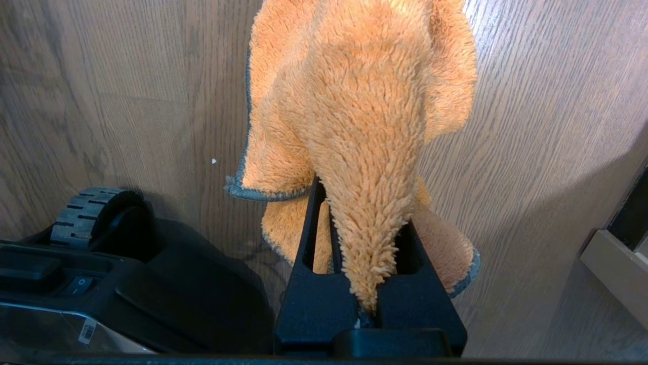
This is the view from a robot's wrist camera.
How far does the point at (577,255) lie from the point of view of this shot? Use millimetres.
439 mm.
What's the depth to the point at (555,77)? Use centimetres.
34.5 cm.
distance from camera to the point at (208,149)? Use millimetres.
429 mm.
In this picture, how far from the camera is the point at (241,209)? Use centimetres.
47.4 cm.
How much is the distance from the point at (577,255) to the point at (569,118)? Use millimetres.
201 mm.
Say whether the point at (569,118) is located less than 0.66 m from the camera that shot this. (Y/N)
Y.
